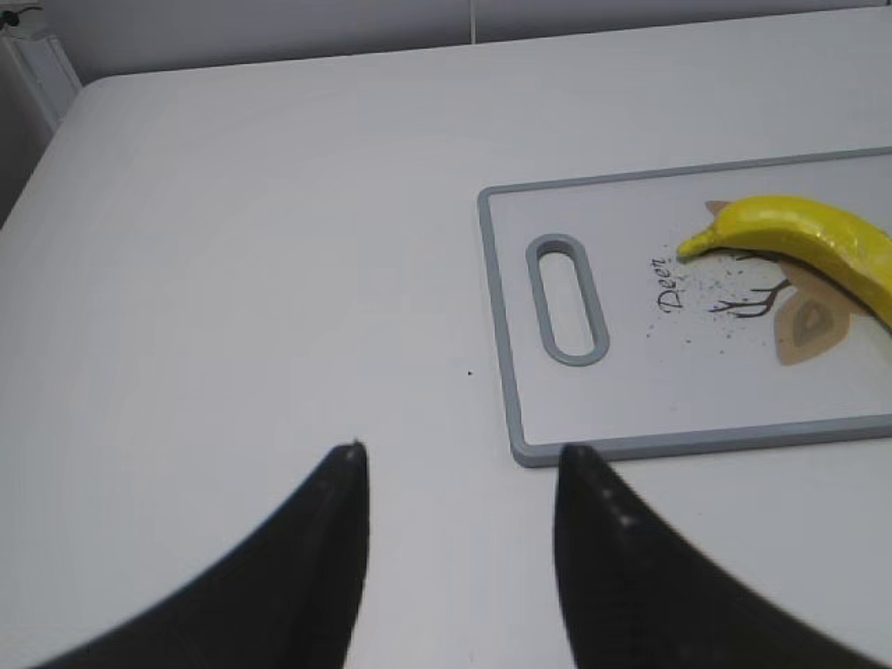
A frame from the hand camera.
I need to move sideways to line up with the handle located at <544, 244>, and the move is 62 millimetres to the right.
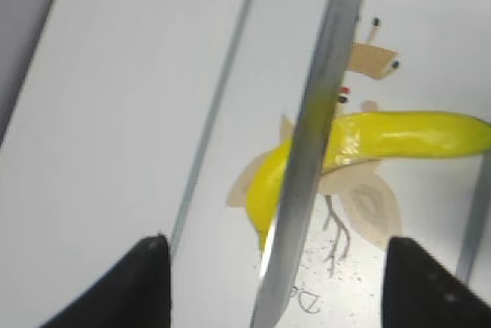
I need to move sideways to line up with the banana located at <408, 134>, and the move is 93 millimetres to the right.
